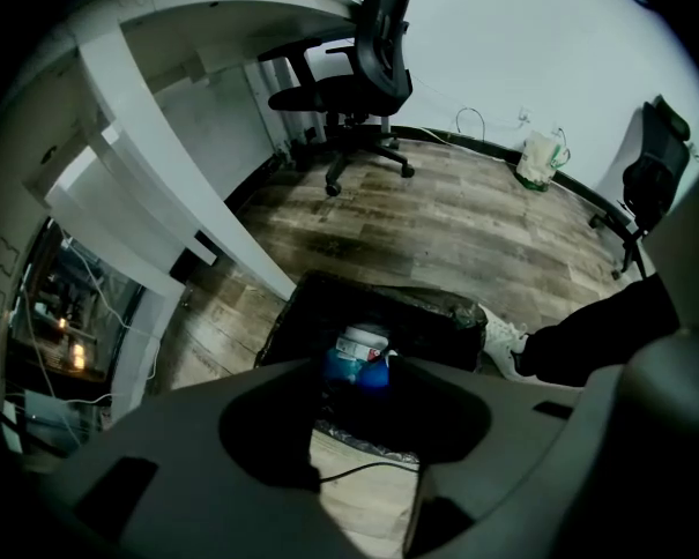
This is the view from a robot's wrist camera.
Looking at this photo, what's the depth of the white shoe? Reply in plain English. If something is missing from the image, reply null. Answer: The distance between the camera and the white shoe comes out to 35 cm.
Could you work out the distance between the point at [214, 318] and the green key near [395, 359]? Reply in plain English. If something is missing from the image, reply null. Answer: null
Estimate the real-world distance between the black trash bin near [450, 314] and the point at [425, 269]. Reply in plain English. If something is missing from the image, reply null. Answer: The estimated distance from the point at [425, 269] to the black trash bin near [450, 314] is 38 cm.
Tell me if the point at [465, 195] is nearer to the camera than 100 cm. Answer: yes
